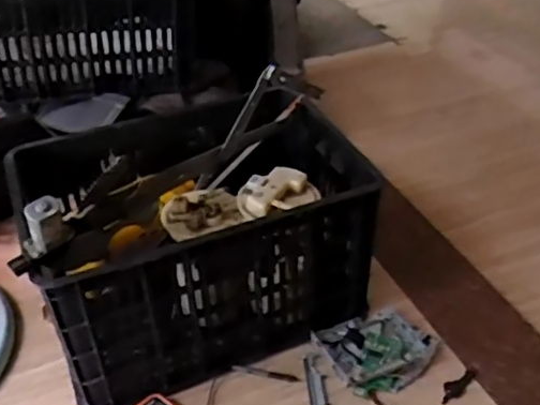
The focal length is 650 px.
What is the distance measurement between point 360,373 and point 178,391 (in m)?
0.279

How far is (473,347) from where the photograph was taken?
107.9cm

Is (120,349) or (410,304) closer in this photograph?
(120,349)

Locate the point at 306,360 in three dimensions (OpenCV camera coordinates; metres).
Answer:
(0.059, 0.251, 1.035)

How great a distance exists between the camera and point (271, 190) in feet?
3.055

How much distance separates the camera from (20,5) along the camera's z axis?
1062 mm

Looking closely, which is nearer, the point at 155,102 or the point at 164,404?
the point at 164,404

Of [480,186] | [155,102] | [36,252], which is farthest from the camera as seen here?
[480,186]

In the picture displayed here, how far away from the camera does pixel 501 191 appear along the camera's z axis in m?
1.563

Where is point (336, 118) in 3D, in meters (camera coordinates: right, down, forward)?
(0.186, -0.234, 1.794)

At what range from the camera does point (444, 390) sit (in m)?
1.006

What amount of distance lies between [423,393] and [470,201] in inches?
24.60

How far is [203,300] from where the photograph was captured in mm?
926

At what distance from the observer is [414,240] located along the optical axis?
1.248 metres

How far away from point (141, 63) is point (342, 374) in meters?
0.659

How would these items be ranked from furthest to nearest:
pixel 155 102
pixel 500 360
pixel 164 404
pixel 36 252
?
pixel 155 102, pixel 500 360, pixel 164 404, pixel 36 252

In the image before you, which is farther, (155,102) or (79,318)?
(155,102)

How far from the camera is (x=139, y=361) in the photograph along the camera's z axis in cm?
96.8

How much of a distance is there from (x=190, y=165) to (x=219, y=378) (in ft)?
1.110

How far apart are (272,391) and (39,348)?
0.376 meters

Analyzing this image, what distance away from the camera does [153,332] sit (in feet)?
2.955

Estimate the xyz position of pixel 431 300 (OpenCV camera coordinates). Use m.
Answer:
(0.285, 0.173, 1.140)

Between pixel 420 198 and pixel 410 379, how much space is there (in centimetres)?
53.8
